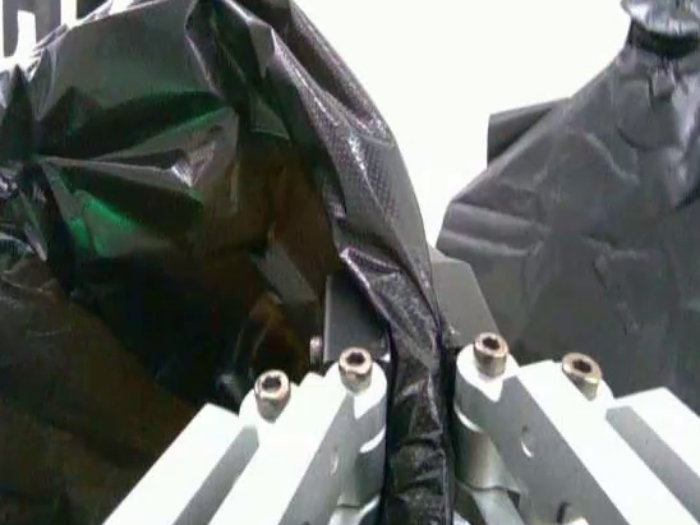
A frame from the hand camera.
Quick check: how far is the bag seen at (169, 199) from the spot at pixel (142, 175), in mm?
10
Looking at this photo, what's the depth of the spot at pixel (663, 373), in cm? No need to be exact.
34
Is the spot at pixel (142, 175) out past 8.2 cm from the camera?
Yes.
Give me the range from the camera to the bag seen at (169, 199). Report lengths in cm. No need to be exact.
14
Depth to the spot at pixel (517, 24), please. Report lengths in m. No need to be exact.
0.38
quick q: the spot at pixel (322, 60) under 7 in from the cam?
Yes.
